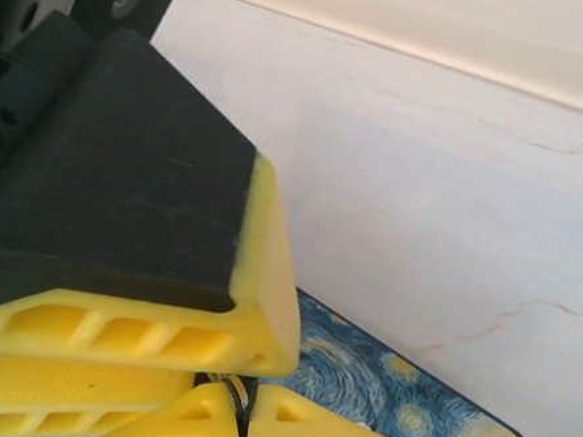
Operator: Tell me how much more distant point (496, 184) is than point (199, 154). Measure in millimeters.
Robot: 360 millimeters
